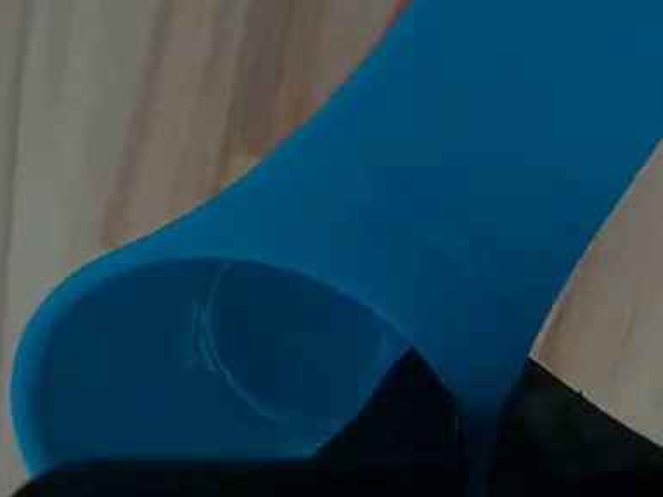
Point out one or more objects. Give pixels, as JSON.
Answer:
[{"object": "bright blue cup", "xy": [381, 274]}]

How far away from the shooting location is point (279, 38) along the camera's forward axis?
0.623 ft

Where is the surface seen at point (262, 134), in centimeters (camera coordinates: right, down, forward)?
(-2.3, -3.9, 20.1)

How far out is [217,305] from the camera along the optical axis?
0.433ft

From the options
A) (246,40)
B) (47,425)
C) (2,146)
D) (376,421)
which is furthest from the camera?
(2,146)

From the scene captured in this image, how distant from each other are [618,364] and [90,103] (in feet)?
0.726

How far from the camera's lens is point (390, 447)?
60mm

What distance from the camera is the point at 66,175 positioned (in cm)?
21.3

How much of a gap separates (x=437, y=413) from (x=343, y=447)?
0.014 meters

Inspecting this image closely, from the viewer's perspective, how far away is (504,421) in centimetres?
7.3

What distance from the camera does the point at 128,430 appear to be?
0.419 ft

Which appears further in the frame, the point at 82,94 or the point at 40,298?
the point at 40,298

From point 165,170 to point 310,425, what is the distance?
0.368 feet

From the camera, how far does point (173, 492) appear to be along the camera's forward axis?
3.5 centimetres

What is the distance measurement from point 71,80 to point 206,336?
0.381 feet

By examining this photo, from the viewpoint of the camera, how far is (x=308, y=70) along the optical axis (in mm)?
192

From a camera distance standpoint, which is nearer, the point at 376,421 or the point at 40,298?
the point at 376,421

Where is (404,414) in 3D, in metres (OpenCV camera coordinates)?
(0.009, 0.021, 0.068)
